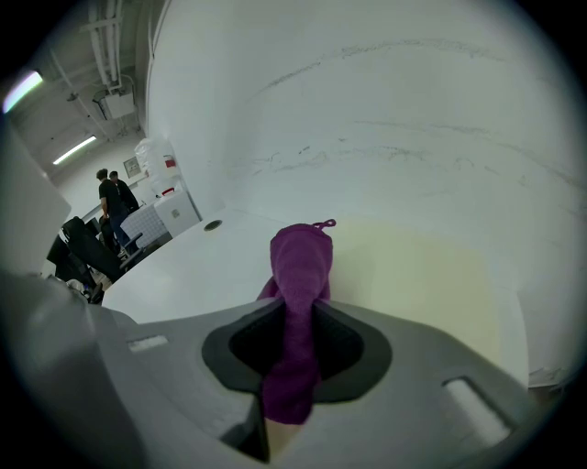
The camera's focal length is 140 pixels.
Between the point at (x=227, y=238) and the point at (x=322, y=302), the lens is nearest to the point at (x=322, y=302).
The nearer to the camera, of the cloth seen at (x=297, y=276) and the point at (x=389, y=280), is the cloth seen at (x=297, y=276).
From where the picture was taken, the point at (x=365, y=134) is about 0.15m away.
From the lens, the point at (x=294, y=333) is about 0.09m away.
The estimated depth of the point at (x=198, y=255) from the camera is 0.33m.
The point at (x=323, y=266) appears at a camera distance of 0.11m.
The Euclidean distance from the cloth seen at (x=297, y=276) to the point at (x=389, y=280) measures 0.15m.
